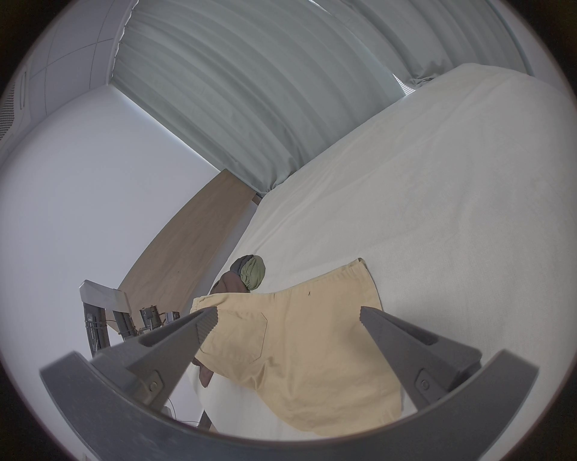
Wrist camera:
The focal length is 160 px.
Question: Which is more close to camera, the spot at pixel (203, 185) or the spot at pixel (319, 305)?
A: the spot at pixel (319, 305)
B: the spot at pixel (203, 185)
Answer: A

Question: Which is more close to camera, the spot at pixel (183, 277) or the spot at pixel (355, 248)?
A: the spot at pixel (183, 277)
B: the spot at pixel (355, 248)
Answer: B

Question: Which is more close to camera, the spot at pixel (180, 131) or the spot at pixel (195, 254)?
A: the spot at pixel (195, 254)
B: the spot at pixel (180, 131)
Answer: A

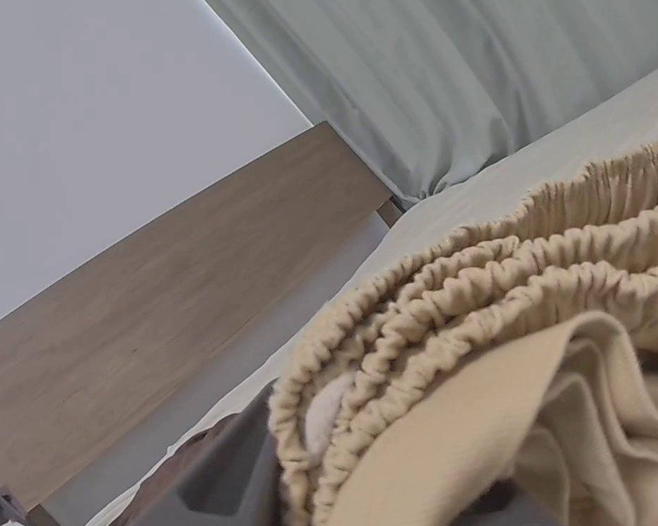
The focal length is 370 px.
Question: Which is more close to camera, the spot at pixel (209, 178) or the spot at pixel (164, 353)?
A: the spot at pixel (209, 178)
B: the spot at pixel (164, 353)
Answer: B

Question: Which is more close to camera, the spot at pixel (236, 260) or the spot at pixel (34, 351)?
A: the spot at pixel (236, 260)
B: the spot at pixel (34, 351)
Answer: B

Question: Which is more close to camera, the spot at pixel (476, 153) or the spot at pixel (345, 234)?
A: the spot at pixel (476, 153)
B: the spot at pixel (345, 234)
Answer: A

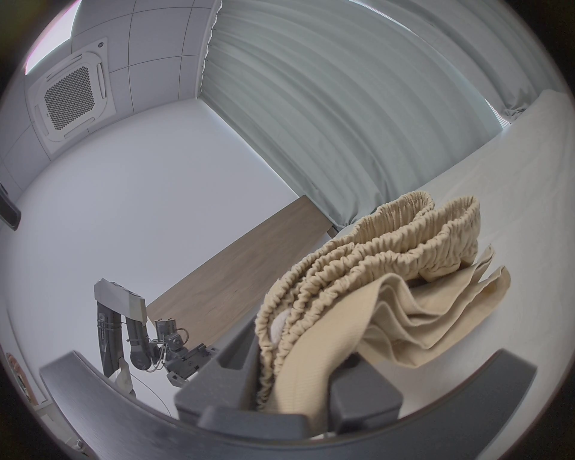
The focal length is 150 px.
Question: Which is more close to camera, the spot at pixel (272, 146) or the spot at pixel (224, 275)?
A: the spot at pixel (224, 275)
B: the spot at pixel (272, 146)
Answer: A

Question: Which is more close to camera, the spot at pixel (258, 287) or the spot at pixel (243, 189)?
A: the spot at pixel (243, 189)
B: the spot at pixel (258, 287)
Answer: B

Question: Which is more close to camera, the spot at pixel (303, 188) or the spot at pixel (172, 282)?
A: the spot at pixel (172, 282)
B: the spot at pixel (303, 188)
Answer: A

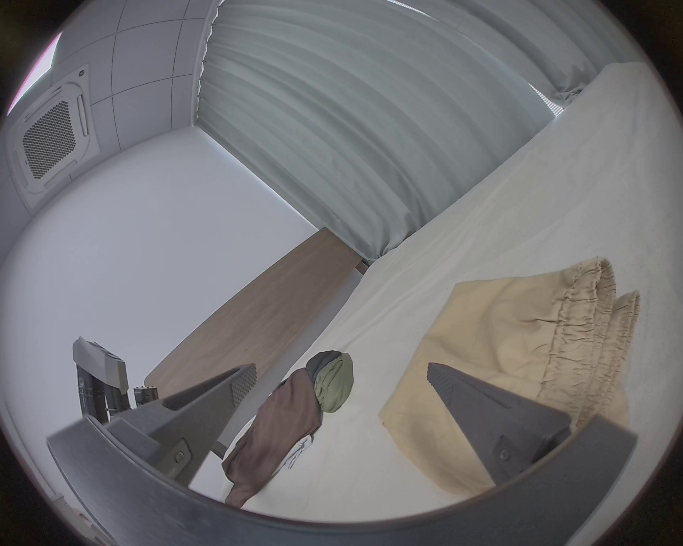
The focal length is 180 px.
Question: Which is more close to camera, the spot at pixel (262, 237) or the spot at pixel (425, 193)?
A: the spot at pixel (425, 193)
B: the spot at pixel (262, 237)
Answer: A

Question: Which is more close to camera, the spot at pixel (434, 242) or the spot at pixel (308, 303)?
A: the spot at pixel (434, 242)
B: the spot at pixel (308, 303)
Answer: A

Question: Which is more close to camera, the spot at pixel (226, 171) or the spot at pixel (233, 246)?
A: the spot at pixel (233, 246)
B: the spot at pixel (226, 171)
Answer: A

